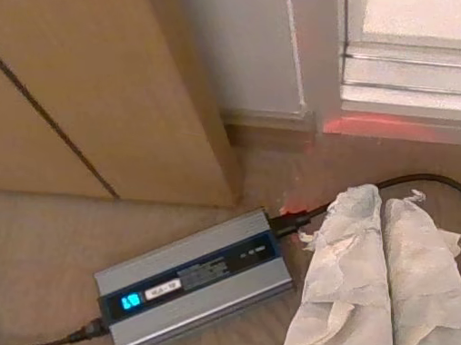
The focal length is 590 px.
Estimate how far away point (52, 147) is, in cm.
65.2
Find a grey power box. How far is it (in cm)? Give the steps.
Pixel: (191, 282)
Edges: (103, 319), (280, 249)
Span in pixels = sqrt((280 - 103)^2 + (319 - 249)^2) = 190 px
Actual span: about 22.3 cm
Distance from the camera = focal length * actual span / span in pixels = 590 * 22.3 / 190 = 69.2 cm
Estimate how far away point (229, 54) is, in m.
0.667
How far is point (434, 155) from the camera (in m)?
0.813
